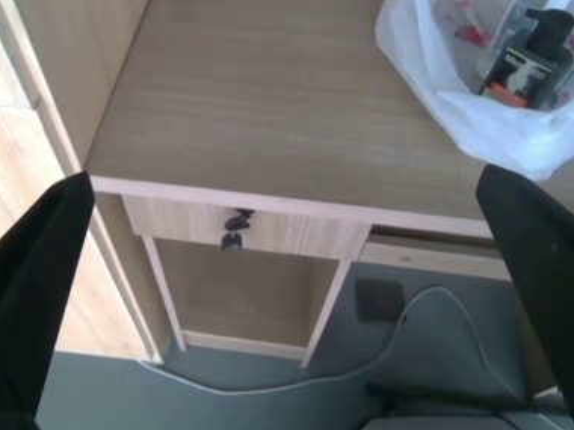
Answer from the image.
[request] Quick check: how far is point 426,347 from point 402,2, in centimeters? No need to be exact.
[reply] The distance is about 79 centimeters.
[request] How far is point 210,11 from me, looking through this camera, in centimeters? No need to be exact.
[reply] Point 210,11 sits about 65 centimeters away.
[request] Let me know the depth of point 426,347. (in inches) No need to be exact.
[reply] Roughly 44 inches from the viewpoint.
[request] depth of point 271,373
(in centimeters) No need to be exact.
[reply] Maybe 107 centimeters.
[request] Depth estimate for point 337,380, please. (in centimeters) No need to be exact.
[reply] The camera is 107 centimeters from point 337,380.
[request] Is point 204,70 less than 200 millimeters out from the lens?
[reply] no
